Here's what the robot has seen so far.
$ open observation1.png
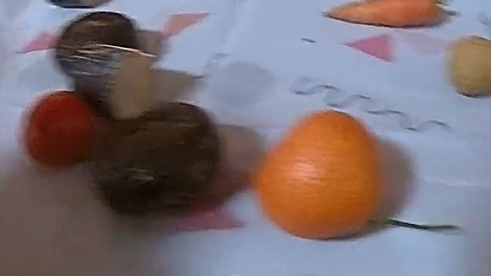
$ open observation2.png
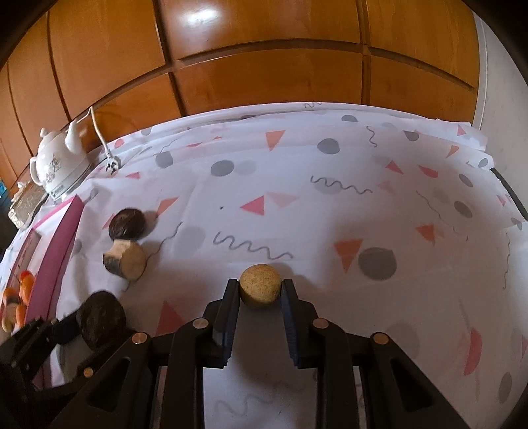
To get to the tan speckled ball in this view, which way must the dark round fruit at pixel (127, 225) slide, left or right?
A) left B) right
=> B) right
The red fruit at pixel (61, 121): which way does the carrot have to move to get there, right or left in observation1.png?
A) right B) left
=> B) left
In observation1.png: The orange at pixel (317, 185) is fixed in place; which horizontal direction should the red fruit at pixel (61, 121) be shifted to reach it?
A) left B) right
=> B) right
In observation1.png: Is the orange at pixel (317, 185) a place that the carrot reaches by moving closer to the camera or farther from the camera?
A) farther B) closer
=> B) closer
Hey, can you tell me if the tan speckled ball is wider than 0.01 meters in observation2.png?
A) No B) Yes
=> B) Yes
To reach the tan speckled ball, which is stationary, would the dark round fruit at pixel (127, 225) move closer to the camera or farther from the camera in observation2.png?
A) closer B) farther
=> A) closer
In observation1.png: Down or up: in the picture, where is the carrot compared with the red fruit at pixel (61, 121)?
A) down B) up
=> B) up
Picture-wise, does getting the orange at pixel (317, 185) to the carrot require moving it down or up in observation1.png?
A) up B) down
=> A) up
